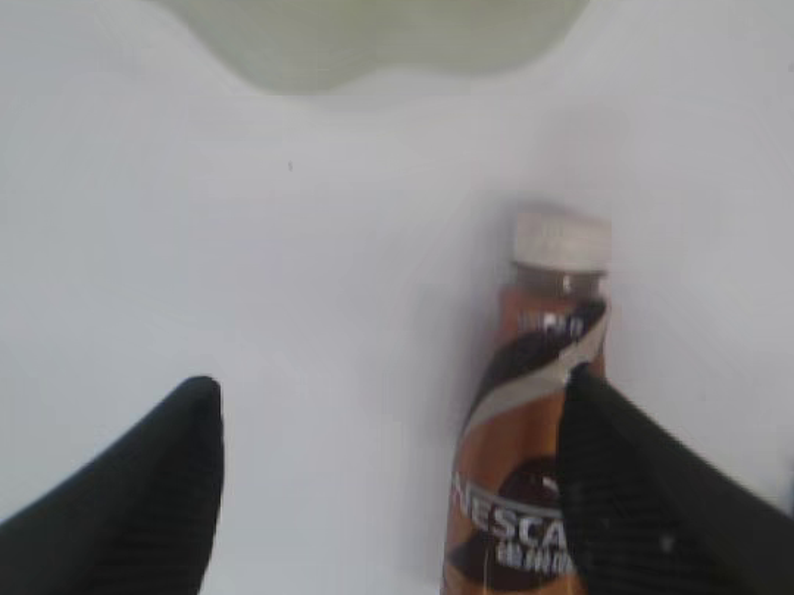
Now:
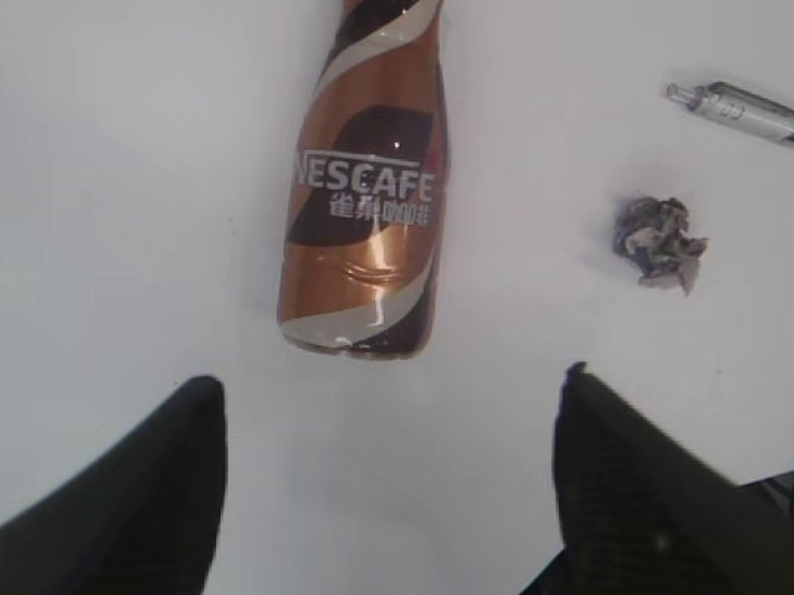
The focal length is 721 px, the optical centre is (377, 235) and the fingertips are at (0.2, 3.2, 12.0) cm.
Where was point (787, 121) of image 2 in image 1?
out of view
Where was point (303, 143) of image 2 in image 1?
[462, 467]
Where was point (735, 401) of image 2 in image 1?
out of view
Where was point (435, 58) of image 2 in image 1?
[603, 375]
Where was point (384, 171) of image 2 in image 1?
[552, 525]
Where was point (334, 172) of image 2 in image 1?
[500, 519]
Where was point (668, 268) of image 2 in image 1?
out of view
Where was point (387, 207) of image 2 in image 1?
[557, 560]
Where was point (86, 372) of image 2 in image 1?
out of view
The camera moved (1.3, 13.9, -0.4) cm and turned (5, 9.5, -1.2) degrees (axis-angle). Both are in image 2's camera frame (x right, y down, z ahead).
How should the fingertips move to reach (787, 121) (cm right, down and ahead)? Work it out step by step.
Same point in image 1: out of view, so can't triangulate
Depth: about 30.6 cm
Right of the camera: about 17.2 cm
Down from the camera: about -4.8 cm
Offset = (right, down, depth) - fingertips = (17.2, -4.8, 30.6) - (0.2, 3.2, 12.0) = (17.0, -8.0, 18.6) cm
Would the fingertips close on that exact spot? no
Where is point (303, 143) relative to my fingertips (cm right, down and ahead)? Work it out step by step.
Same point in image 1: (462, 467)
Lens distortion: small
Corrected for the turn = (462, 467) rotated by (-5, -9.5, 1.2) degrees = (337, 538)
Shift in y = 538 - 143 = 395 px
Pixels from centre = 538 - 235 = 303 px
Depth = (focal length * move down - pixels from centre * move ahead) / shift = (721 * 13.9 - 303 * (-0.4)) / 395 = (10021.9 - (-121.2)) / 395 = 10143.1 / 395 = 25.7 cm
Right of the camera = (x - centre x) * depth / focal length = (303 - 377) * 25.7 / 721 = -2.6 cm
Down from the camera = (y - centre y) * depth / focal length = (143 - 235) * 25.7 / 721 = -3.3 cm
Offset = (right, down, depth) - fingertips = (-2.6, -3.3, 25.7) - (0.2, 3.2, 12.0) = (-2.8, -6.5, 13.7) cm
Would the fingertips close on that exact spot? no
